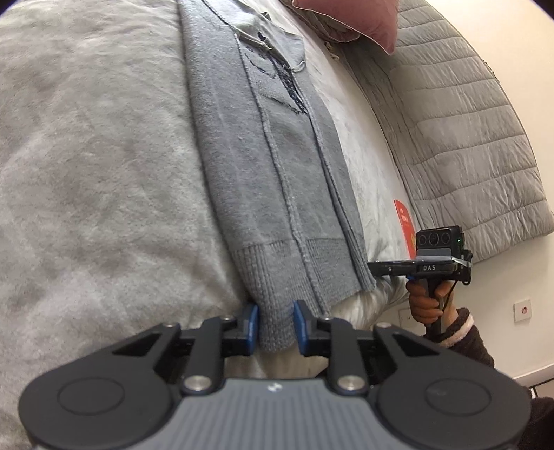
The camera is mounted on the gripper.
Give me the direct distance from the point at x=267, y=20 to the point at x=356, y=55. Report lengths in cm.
80.1
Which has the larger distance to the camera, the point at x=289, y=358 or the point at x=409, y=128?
point at x=409, y=128
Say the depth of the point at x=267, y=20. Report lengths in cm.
38.3
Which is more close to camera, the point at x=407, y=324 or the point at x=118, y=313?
point at x=118, y=313
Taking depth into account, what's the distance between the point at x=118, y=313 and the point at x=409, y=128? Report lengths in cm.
103.2
